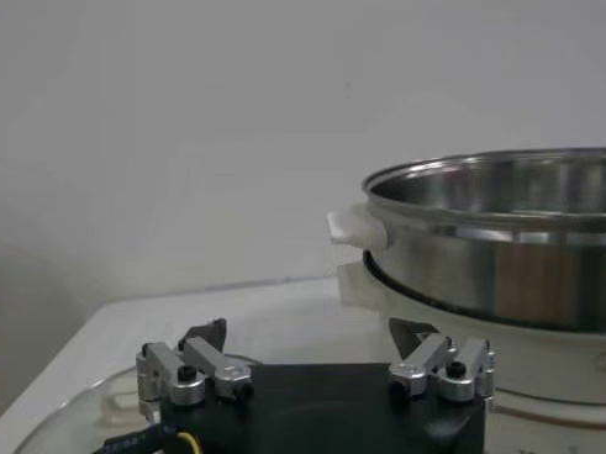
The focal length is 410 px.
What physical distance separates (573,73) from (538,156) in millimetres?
323

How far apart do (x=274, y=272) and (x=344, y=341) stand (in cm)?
23.4

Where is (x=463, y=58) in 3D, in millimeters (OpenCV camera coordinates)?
(253, -267, 652)

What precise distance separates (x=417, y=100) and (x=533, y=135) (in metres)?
0.212

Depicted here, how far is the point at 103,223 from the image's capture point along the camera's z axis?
2.235ft

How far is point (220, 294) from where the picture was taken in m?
0.703

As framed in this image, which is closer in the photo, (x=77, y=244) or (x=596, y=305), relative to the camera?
(x=596, y=305)

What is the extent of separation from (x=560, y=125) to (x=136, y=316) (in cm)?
77.6

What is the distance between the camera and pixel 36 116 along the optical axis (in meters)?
0.623

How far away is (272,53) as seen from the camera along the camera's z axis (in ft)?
2.059

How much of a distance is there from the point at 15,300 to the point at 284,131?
1.876 feet

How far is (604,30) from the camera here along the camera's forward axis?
0.655 meters

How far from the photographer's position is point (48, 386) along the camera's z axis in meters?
0.489

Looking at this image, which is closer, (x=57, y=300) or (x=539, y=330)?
(x=539, y=330)

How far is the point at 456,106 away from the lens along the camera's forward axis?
673 mm

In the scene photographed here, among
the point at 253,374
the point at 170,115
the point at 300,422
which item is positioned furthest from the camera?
the point at 170,115

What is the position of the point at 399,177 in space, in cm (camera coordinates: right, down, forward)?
(10.4, -5.4, 44.5)

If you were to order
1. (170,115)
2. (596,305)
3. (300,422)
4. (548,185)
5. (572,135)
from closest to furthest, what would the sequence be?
(300,422) < (596,305) < (548,185) < (170,115) < (572,135)

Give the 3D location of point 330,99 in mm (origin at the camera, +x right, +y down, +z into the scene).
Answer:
(42, -204, 654)

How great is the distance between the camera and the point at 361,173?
692 mm

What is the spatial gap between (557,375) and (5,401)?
94.0cm

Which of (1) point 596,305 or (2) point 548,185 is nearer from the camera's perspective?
(1) point 596,305

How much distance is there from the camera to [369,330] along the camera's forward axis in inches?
21.92
